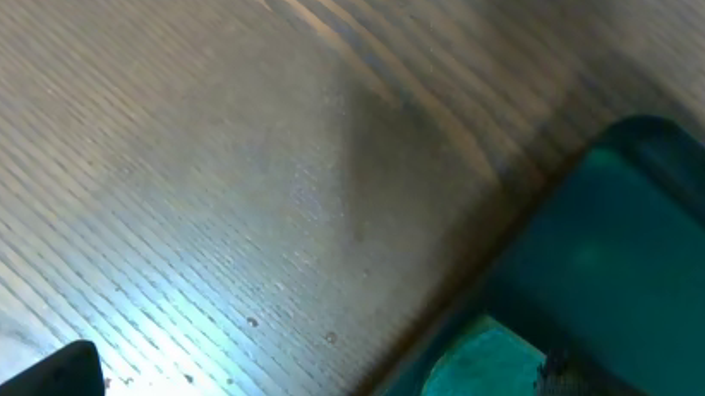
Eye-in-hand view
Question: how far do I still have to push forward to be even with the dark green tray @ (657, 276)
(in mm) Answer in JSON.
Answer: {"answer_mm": 136}

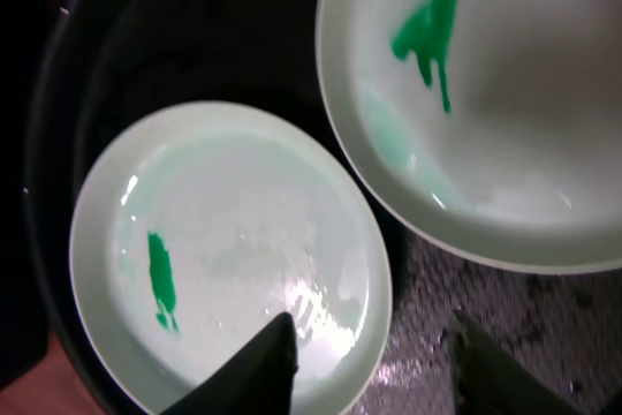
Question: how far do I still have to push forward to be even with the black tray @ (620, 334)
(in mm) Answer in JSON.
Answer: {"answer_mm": 58}

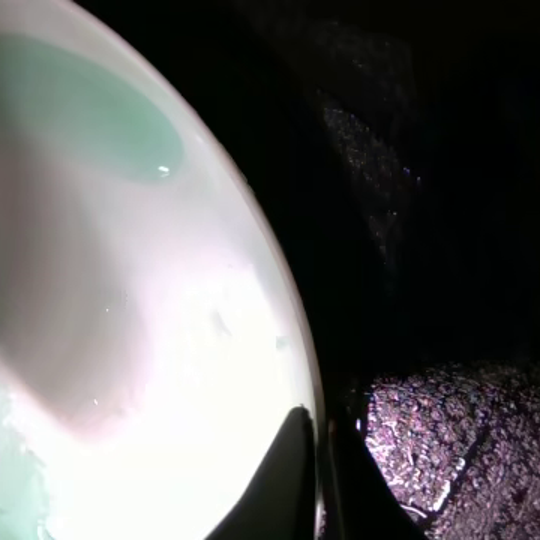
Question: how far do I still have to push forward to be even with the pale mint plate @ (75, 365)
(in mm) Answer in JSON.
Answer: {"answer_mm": 32}

